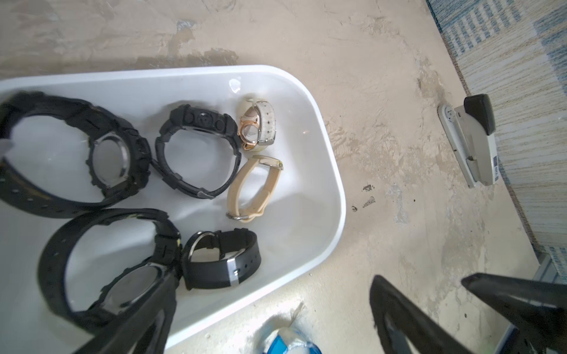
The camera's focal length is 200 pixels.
1. The black watch @ column 187, row 117: lateral and vertical shift needed to align the TCP? (Unit: centimetres)
left: 6.7 centimeters; up: 5.3 centimeters
2. Is the white tub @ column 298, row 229 less than 6.2 centimeters from where the fingers end? Return a boolean.
false
3. What forward advance puts the fingertips level with the black watch @ column 187, row 117? (Unit: centimetres)
9.4 centimeters
